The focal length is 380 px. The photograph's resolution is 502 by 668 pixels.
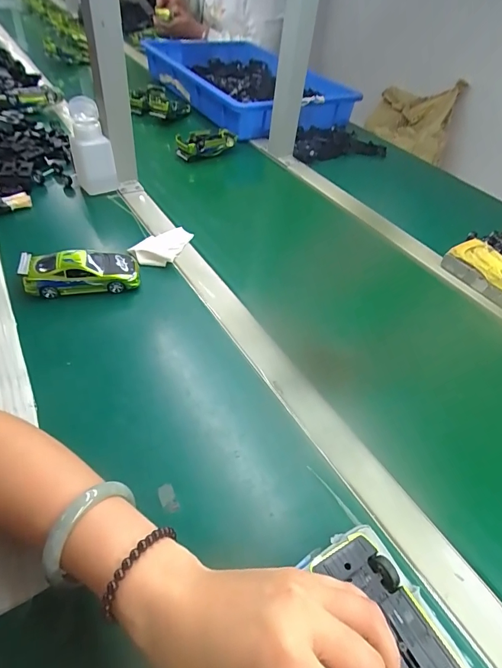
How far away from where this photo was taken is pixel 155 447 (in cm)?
35.4

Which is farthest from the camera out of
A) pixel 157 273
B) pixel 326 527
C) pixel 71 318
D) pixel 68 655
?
pixel 157 273

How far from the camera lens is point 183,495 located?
0.32 m

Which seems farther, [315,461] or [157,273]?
[157,273]

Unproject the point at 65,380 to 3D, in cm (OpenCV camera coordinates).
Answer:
(-19.2, 4.8, 39.8)

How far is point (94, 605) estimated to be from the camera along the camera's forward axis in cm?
26.9

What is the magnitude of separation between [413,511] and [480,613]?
3.06 inches

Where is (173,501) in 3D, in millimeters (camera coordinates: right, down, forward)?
(-64, 139, 319)

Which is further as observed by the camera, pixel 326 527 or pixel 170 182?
pixel 170 182

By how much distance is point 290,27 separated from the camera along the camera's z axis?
2.131ft

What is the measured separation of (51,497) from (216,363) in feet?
0.65

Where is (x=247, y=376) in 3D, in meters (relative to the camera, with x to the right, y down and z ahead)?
(-0.004, 0.045, 0.406)

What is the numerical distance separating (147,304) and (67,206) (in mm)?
285

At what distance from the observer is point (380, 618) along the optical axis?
0.19m

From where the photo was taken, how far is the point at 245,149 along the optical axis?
2.658ft

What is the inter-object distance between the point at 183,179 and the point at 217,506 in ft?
2.14

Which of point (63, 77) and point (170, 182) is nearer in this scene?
point (170, 182)

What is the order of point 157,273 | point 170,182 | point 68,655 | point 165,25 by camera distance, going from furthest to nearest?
point 165,25 > point 170,182 > point 157,273 > point 68,655

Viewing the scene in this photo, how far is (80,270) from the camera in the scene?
453 millimetres

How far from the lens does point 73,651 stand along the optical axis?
0.833 feet

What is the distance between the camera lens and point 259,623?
0.561 feet

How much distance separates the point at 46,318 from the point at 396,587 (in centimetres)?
43.1

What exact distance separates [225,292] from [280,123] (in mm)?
446
